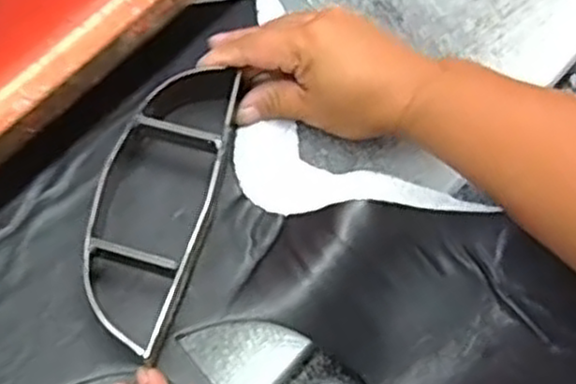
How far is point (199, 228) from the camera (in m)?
0.432
